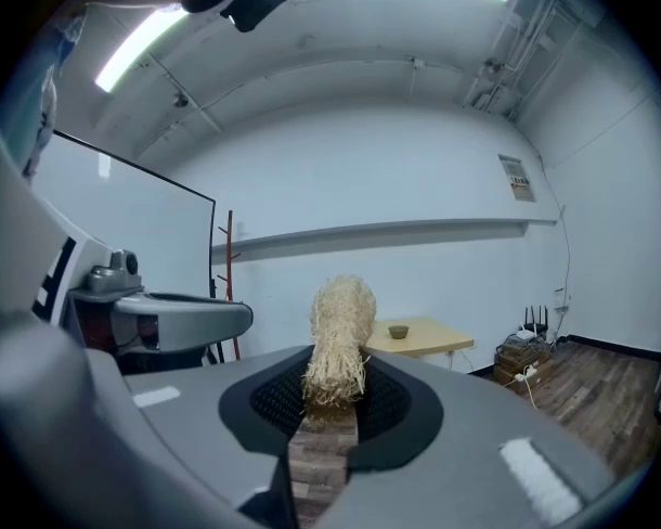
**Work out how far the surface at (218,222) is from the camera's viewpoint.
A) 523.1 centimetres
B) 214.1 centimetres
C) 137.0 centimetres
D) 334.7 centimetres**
C) 137.0 centimetres

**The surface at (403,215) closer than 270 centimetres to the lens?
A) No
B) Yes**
B) Yes

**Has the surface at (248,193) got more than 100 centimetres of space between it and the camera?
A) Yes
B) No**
A) Yes

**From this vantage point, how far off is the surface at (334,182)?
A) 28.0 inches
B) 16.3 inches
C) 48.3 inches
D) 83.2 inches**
C) 48.3 inches

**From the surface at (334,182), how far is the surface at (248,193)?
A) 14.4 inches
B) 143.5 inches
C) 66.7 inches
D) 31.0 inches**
D) 31.0 inches

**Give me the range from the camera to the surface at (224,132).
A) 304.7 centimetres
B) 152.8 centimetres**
B) 152.8 centimetres

